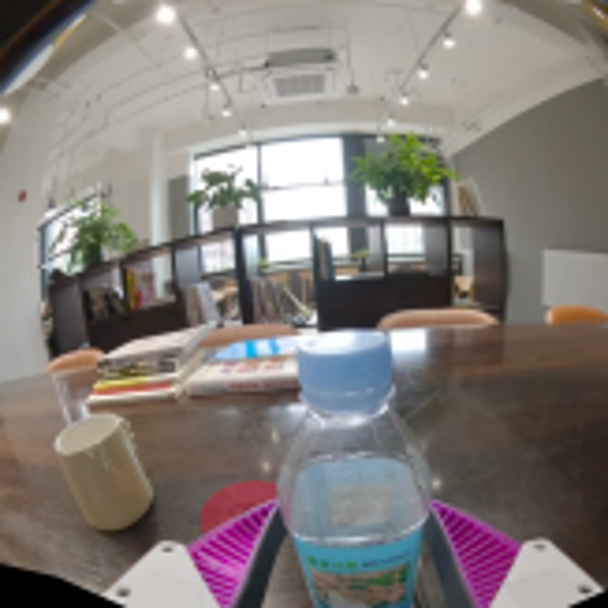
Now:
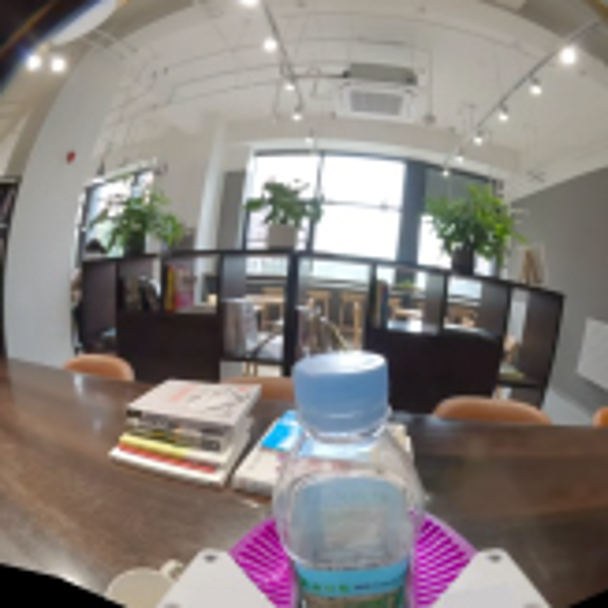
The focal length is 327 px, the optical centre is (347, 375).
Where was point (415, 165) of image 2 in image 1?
[352, 138]
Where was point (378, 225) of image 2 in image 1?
[325, 201]
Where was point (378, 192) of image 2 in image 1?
[319, 170]
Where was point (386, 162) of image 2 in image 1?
[321, 140]
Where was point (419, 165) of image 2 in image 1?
[355, 138]
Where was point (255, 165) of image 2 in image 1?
[195, 168]
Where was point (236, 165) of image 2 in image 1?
[178, 172]
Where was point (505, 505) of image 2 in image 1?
[442, 371]
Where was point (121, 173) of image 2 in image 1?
[70, 204]
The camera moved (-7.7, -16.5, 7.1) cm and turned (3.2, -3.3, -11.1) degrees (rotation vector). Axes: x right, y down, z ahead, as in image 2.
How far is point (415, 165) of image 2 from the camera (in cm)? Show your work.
In image 1: (352, 138)
Lens distortion: too large to triangulate
Depth by eye ≈ 526.5 cm
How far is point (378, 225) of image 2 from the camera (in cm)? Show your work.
In image 1: (325, 201)
Lens distortion: too large to triangulate
Depth by eye ≈ 567.3 cm
